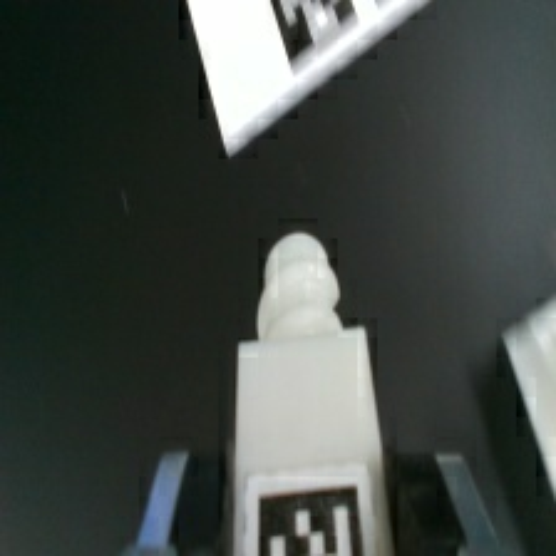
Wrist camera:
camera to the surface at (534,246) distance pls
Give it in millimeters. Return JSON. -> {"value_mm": 224}
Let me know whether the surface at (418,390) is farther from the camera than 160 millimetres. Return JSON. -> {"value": true}
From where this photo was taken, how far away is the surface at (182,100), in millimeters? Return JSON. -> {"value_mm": 267}
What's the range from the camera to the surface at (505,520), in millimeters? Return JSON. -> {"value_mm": 205}
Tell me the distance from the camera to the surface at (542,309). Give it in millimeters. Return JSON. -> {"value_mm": 218}
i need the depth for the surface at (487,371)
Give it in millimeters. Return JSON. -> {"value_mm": 217}
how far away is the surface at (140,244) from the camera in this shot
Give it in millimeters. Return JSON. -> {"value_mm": 254}
